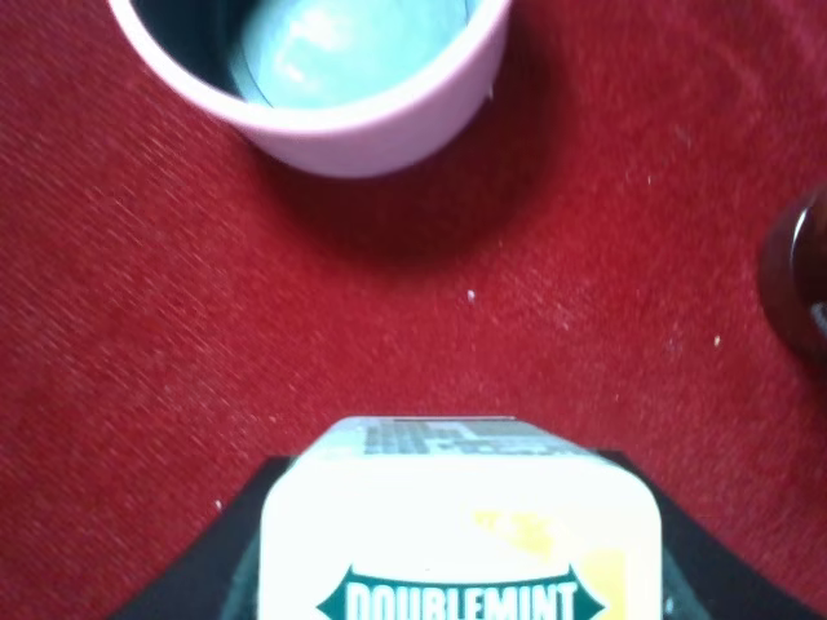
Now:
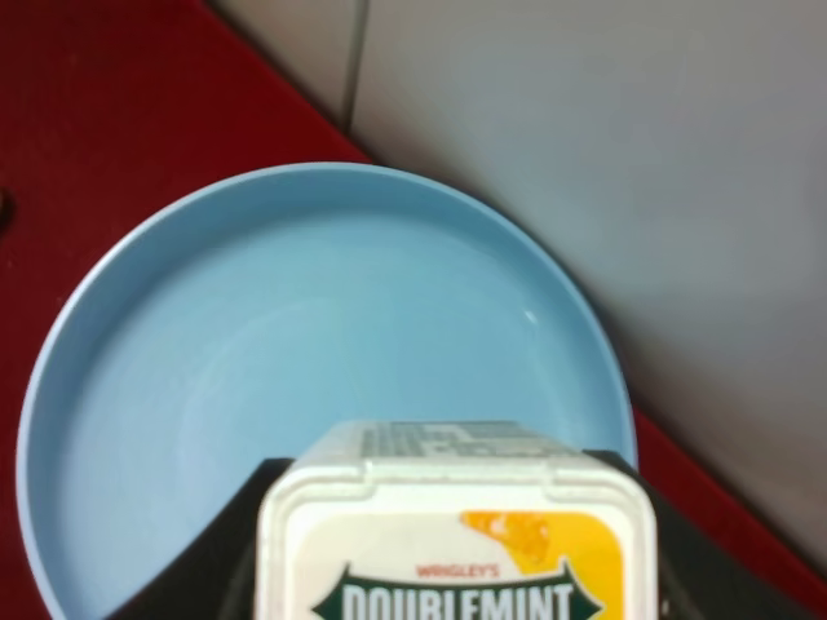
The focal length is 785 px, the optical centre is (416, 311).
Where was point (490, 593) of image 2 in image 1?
moved
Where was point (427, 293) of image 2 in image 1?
out of view
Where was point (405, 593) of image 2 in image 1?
moved
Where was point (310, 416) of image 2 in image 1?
out of view
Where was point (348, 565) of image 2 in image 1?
moved
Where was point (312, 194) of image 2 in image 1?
out of view
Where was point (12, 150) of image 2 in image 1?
out of view
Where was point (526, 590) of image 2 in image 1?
moved
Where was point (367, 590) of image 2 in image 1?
moved
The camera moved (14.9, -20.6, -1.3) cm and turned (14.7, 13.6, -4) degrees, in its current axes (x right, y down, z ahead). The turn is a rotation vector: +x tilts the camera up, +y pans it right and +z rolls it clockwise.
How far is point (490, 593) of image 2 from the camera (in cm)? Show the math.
In image 1: it moved, so can't triangulate
Depth ~ 7.6 cm
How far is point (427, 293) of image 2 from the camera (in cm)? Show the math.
In image 1: out of view, so can't triangulate
Depth ~ 32.0 cm
